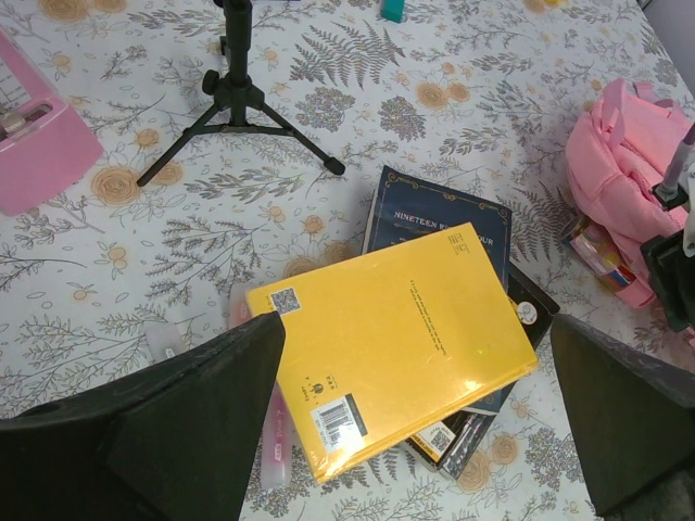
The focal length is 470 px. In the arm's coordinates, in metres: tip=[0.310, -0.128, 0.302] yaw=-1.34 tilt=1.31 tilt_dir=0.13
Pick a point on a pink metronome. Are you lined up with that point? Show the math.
Pink metronome: pixel (4, 119)
Spot straight below the gripper: (310, 405)
Gap right in the picture ≈ -0.234 m
Gap up in the picture ≈ 0.184 m
Picture right, in the arm's axes = (cos(yaw), sin(yaw)) = (cos(-1.34), sin(-1.34)) = (0.229, -0.973)
Picture up, in the arm's axes = (-sin(yaw), cos(yaw)) = (0.973, 0.229)
Move = gap right × picture right + gap up × picture up = -0.234 × (0.229, -0.973) + 0.184 × (0.973, 0.229) = (0.125, 0.270) m
Target = tip + move = (0.310, -0.128) + (0.125, 0.270) = (0.435, 0.142) m
Length of the move = √(0.125² + 0.270²) = 0.298 m
Lined up (within 0.02 m)? 0.298 ≥ 0.02, so no
